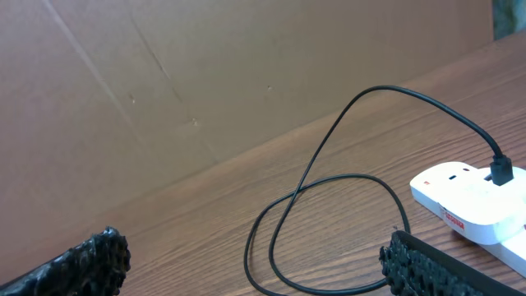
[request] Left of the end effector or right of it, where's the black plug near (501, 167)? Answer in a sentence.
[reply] The black plug near (501, 167) lies to the gripper's right.
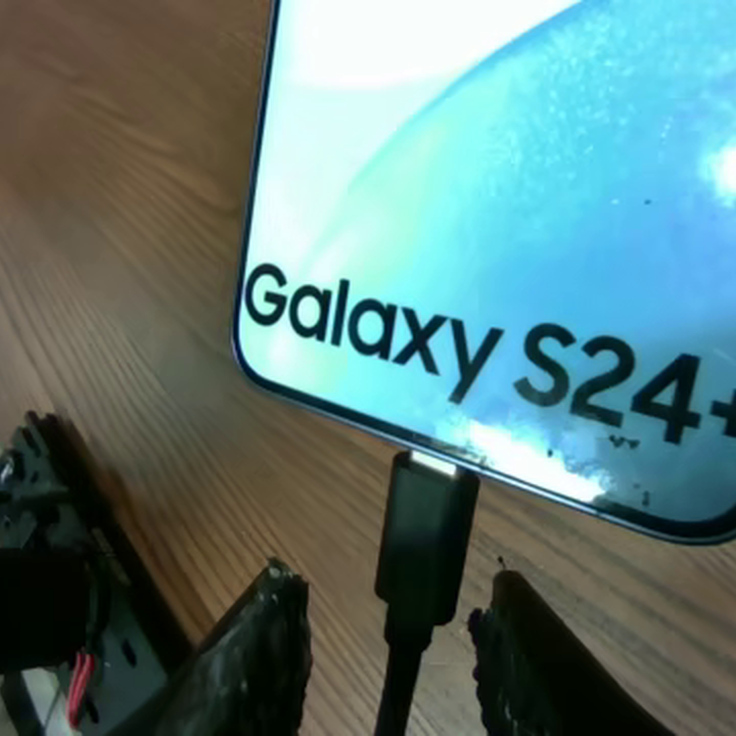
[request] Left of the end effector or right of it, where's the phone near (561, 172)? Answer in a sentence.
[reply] The phone near (561, 172) lies to the gripper's right.
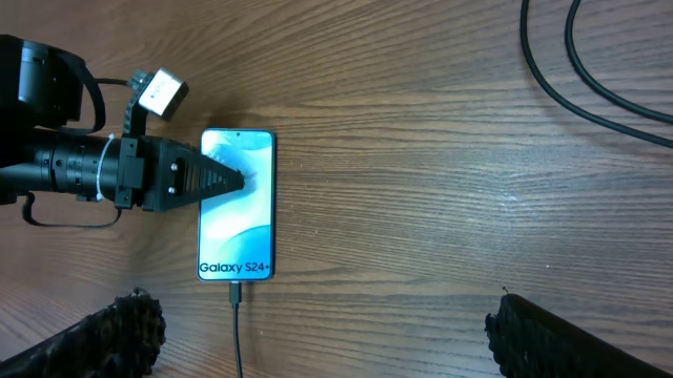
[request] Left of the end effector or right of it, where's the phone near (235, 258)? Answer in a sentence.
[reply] The phone near (235, 258) lies to the gripper's left.
